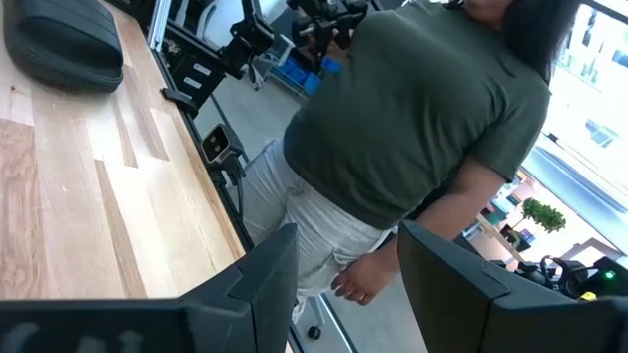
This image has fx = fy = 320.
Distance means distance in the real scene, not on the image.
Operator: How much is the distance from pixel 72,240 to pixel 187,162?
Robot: about 18.0 centimetres
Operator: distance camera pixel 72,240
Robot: about 22.4 centimetres
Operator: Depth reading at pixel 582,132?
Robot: about 322.2 centimetres
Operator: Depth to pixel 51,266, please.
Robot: about 20.3 centimetres
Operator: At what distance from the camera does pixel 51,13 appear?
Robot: about 32.3 centimetres
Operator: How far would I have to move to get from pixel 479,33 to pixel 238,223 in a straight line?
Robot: about 54.4 centimetres
